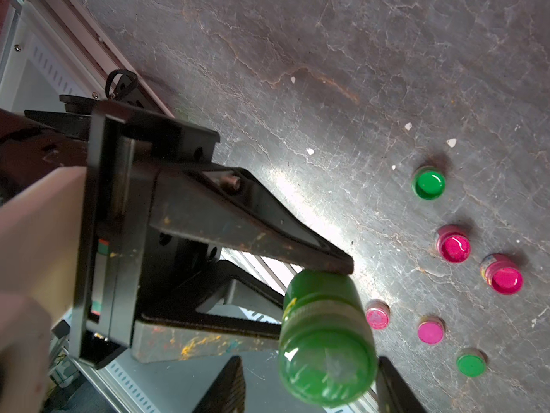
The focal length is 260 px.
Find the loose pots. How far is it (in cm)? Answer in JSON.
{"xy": [453, 246], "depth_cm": 28.4}
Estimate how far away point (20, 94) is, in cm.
43.0
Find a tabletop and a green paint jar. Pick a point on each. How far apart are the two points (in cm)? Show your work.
Tabletop: pixel (548, 99), depth ≈ 25.1 cm
Green paint jar: pixel (319, 295), depth ≈ 9.5 cm
Gap in the image plane ≈ 26.4 cm
Depth gap = 25.1 − 9.5 = 15.6 cm
Straight-line distance = √(gap in the image plane² + depth gap²) = √(26.4² + 15.6²) = 30.7 cm
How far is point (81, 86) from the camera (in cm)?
39.2
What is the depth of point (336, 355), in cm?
8.3
